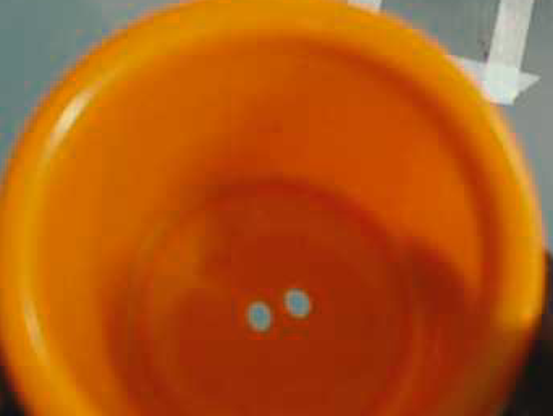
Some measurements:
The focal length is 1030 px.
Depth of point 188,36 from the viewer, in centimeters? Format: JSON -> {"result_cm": 11.8}
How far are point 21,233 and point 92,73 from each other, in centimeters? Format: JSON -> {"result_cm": 2.0}
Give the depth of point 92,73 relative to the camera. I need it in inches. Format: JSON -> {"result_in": 4.5}
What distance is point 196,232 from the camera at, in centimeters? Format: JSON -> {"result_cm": 15.6}
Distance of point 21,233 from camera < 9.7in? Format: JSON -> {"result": true}
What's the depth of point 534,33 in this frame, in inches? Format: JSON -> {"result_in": 14.6}
